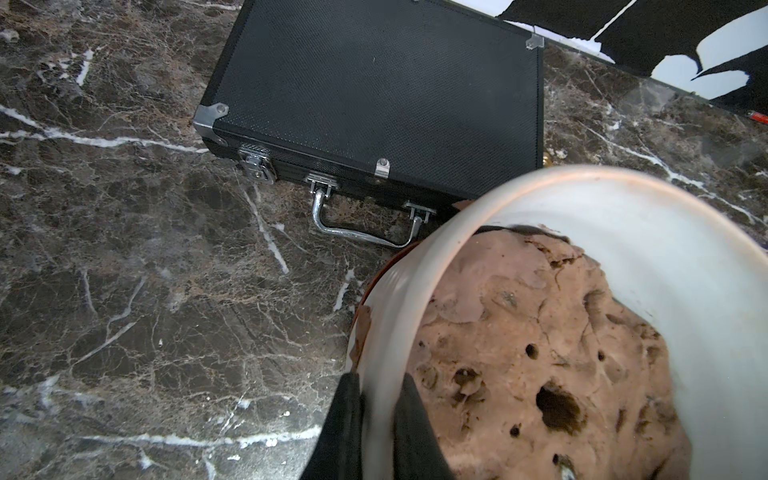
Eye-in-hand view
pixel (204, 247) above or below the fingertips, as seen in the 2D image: above
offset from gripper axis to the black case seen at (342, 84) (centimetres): left: 3 / up: 9
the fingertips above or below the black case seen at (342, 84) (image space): below
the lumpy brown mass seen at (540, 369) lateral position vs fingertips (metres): right: 0.07
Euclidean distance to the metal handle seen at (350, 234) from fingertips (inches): 7
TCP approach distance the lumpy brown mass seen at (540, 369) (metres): 0.02
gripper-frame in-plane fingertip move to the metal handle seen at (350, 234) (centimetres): left: 2 / down: 3
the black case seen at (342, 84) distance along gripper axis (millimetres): 198
